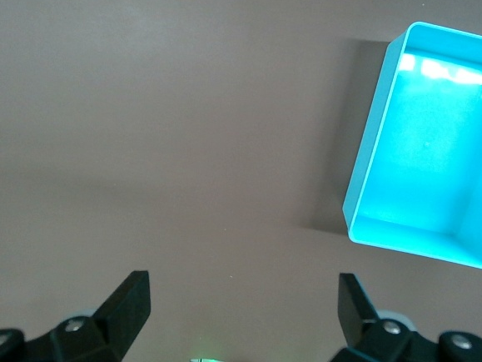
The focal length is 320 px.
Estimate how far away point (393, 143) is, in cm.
55.4
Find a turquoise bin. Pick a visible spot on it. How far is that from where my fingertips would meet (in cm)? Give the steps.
Where the fingertips would meet: at (247, 280), depth ~ 16.4 cm
Turquoise bin: at (439, 188), depth ~ 56.8 cm
Forward = object depth - fingertip depth = 56.8 - 16.4 = 40.4 cm
Right of the fingertips ~ 31.4 cm
Down from the fingertips ~ -1.4 cm
Total distance = sqrt(forward**2 + right**2 + down**2) = sqrt(40.4**2 + 31.4**2 + (-1.4)**2) = 51.2 cm
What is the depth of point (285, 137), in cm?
55.7
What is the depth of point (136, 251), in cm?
60.8
